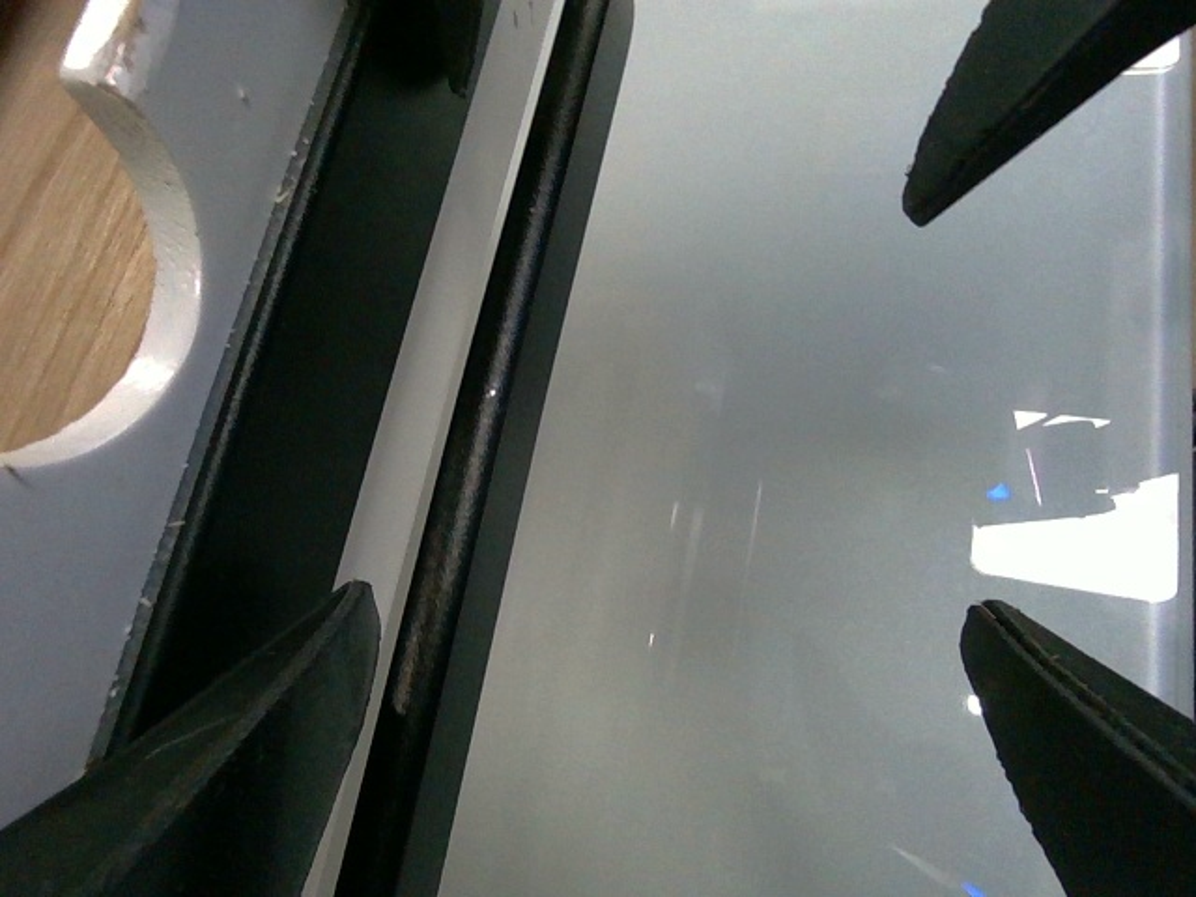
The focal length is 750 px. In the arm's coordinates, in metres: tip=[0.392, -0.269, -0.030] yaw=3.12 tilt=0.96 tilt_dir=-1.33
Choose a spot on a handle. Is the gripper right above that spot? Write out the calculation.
Handle: at (496, 413)
Where the gripper would land: (779, 701)
Offset right in the picture ≈ -0.014 m
Offset up in the picture ≈ 0.021 m
Picture right, in the arm's axes = (cos(yaw), sin(yaw)) = (cos(3.12), sin(3.12)) = (-1.000, 0.022)
Picture up, in the arm's axes = (-sin(yaw), cos(yaw)) = (-0.022, -1.000)
Move = offset right * picture right + offset up * picture up = -0.014 * (-1.000, 0.022) + 0.021 * (-0.022, -1.000) = (0.014, -0.021) m
Goal = tip + move = (0.392, -0.269) + (0.014, -0.021) = (0.406, -0.290) m
Distance to move = sqrt(0.014^2 + (-0.021)^2) = 0.025 m
Lined up (within 0.02 m)? 0.025 >= 0.02, so no
